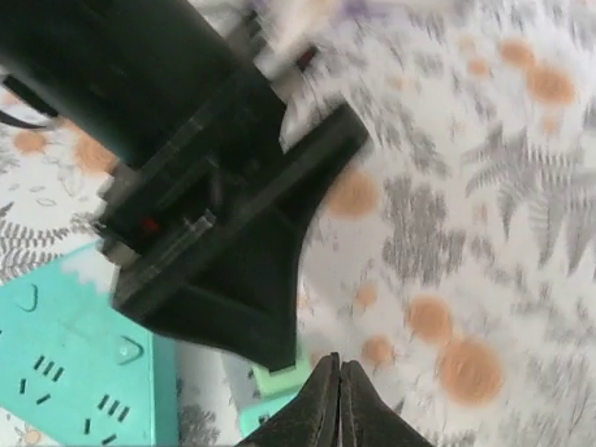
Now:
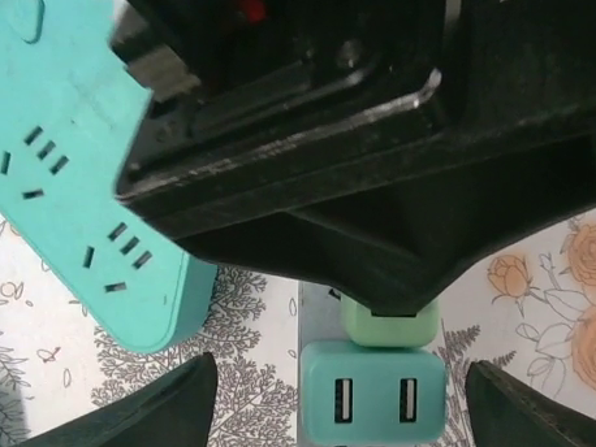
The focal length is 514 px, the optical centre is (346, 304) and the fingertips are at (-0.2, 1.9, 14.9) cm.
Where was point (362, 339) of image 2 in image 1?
[269, 390]
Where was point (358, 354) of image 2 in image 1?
[270, 400]
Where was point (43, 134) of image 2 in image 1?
[45, 359]
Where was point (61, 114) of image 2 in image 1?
[55, 343]
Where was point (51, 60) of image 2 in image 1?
[44, 315]
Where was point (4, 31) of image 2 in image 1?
[14, 310]
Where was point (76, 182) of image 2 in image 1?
[70, 380]
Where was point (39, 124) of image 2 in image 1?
[42, 354]
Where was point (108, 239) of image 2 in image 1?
[98, 409]
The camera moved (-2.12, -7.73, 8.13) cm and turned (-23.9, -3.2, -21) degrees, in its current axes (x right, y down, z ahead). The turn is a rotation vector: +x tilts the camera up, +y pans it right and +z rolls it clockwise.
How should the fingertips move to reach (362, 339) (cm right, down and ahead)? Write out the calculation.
In image 1: (269, 390)
Lens distortion: small
Without the rotation = (269, 390) rotated by (23.9, 3.2, 21) degrees = (310, 148)
Shift in y = 148 - 339 = -191 px
Pixels from centre = 148 - 304 = -156 px
Depth = (focal length * move down - pixels from centre * move ahead) / shift = (514 * (-7.73) - (-156) * 8.13) / (-191) = (-3973.22 - (-1268.28)) / (-191) = -2704.94 / (-191) = 14.2 cm
Right of the camera = (x - centre x) * depth / focal length = (362 - 346) * 14.2 / 514 = 0.4 cm
Down from the camera = (y - centre y) * depth / focal length = (339 - 304) * 14.2 / 514 = 1.0 cm
Offset = (right, down, depth) - fingertips = (0.4, 1.0, 14.2) - (-0.2, 1.9, 14.9) = (0.6, -0.9, -0.7) cm
Is that point where the fingertips would close? maybe
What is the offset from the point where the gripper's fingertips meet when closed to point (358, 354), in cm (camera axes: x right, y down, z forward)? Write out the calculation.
In image 1: (270, 400)
Lens distortion: small
Without the rotation = (270, 400) rotated by (23.9, 3.2, 21) degrees = (308, 158)
Shift in y = 158 - 354 = -196 px
Pixels from centre = 158 - 304 = -146 px
Depth = (focal length * move down - pixels from centre * move ahead) / shift = (514 * (-7.73) - (-146) * 8.13) / (-196) = (-3973.22 - (-1186.98)) / (-196) = -2786.24 / (-196) = 14.2 cm
Right of the camera = (x - centre x) * depth / focal length = (358 - 346) * 14.2 / 514 = 0.3 cm
Down from the camera = (y - centre y) * depth / focal length = (354 - 304) * 14.2 / 514 = 1.4 cm
Offset = (right, down, depth) - fingertips = (0.3, 1.4, 14.2) - (-0.2, 1.9, 14.9) = (0.5, -0.5, -0.7) cm
Is that point where the fingertips would close? yes
